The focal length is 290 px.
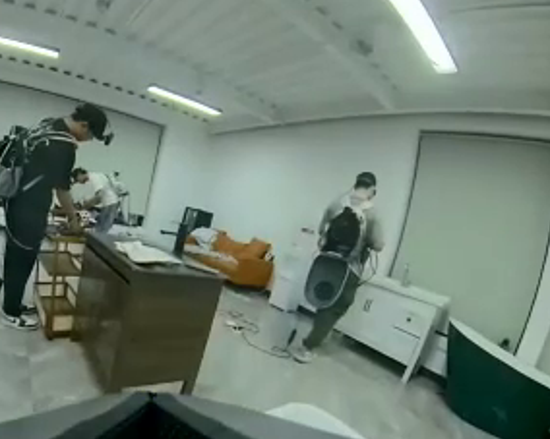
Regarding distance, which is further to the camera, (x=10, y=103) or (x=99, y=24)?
(x=10, y=103)

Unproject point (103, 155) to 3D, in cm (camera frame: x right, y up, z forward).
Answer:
(-288.7, 121.5, 447.2)

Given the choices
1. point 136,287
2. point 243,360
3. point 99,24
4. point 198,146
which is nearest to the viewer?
point 136,287

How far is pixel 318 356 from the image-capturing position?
8.524 feet

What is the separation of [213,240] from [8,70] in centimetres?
463.0

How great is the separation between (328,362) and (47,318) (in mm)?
2310

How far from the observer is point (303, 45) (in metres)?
2.90

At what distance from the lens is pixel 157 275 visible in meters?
1.05

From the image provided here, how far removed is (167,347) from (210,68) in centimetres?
353.5

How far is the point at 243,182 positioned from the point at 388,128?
97.43 inches

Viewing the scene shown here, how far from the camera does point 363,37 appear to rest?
2.59 metres

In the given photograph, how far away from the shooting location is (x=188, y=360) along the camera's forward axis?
4.104ft

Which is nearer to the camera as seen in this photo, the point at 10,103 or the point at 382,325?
the point at 382,325

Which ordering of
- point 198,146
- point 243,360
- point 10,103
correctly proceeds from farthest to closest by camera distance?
point 198,146 → point 10,103 → point 243,360

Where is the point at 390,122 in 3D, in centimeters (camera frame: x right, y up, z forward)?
(143.4, 115.9, 370.5)

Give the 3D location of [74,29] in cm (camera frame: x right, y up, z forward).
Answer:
(-200.9, 226.0, 248.8)

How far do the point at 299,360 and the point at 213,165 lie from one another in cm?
432.2

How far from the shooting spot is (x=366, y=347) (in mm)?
3262

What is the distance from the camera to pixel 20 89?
3418 mm

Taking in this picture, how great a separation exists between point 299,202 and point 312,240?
71.9 cm

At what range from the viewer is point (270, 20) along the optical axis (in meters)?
2.54

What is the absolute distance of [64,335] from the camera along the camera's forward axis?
1441mm

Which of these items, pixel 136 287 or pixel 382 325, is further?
pixel 382 325
